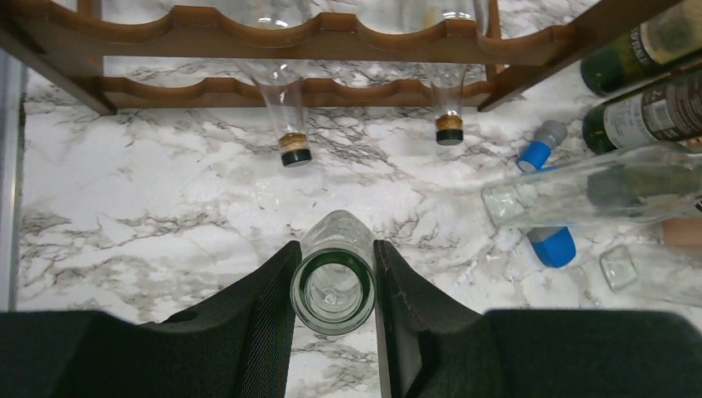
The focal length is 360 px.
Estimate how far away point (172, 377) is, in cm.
4.5
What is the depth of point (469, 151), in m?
0.434
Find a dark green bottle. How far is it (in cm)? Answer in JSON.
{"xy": [664, 41], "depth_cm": 37.6}
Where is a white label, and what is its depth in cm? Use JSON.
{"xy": [625, 128], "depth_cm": 41.0}
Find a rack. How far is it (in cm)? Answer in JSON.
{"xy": [60, 39], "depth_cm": 23.0}
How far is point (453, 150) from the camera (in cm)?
42.9
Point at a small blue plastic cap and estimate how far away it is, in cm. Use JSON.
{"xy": [551, 240], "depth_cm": 42.3}
